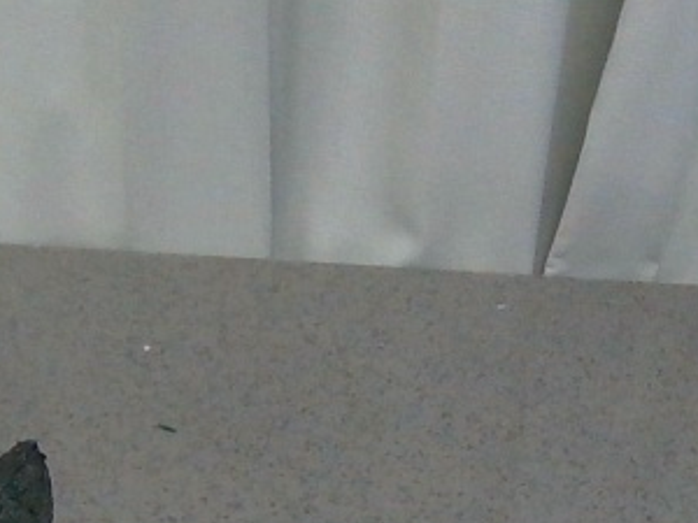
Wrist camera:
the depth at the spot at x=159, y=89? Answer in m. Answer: 0.603 m
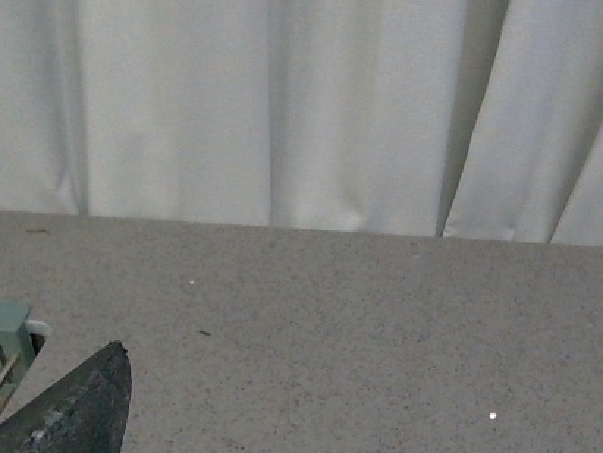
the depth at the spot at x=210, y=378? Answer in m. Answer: 0.462 m
